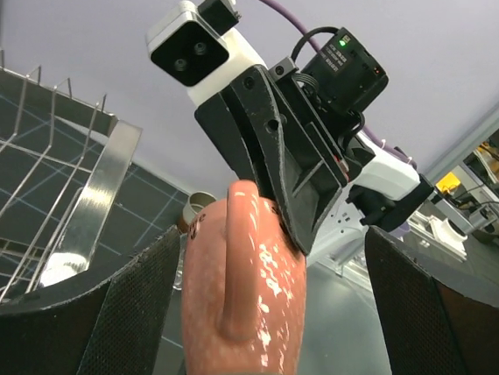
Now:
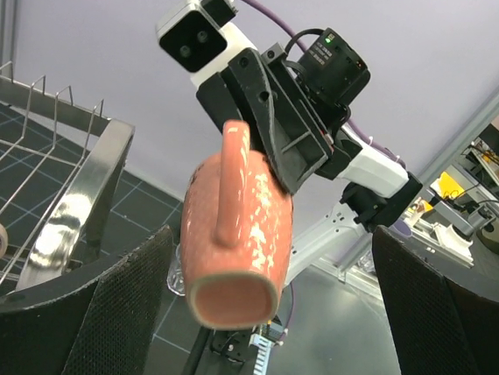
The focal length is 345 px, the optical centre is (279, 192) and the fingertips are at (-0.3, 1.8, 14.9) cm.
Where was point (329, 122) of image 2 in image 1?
[340, 131]
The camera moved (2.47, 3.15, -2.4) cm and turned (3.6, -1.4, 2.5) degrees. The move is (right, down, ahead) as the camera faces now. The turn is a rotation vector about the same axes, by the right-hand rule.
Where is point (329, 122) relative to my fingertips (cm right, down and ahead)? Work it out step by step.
Same point in image 1: (340, 131)
Lens distortion: small
Corrected for the turn = (340, 131) rotated by (-3.6, 1.4, -2.5) degrees = (346, 150)
Parallax in y = 150 - 122 = 28 px
Pixels from centre = 150 - 192 = -42 px
Depth = (focal length * move down - pixels from centre * move ahead) / parallax = (345 * 3.15 - (-42) * (-2.4)) / 28 = (1086.75 - 100.8) / 28 = 985.95 / 28 = 35.2 cm
Right of the camera = (x - centre x) * depth / focal length = (329 - 279) * 35.2 / 345 = 5.1 cm
Down from the camera = (y - centre y) * depth / focal length = (122 - 192) * 35.2 / 345 = -7.1 cm
Offset = (right, down, depth) - fingertips = (5.1, -7.1, 35.2) - (-0.3, 1.8, 14.9) = (5.4, -8.9, 20.3) cm
Between the fingers? no
